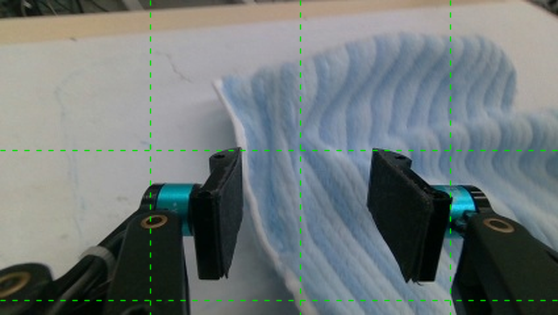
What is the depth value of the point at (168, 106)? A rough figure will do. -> Approximately 0.18 m.
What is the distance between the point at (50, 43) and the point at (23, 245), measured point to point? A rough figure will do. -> Roughly 0.15 m in a straight line.
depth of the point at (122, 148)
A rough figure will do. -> Looks like 0.15 m.
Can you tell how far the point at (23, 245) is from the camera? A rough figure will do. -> 0.12 m or so.
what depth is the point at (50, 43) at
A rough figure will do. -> The point at (50, 43) sits about 0.20 m away.
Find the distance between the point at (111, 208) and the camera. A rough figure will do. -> The point at (111, 208) sits about 0.13 m away.
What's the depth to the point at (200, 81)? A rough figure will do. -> Looks like 0.20 m.
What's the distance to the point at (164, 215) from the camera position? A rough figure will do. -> 0.07 m from the camera.
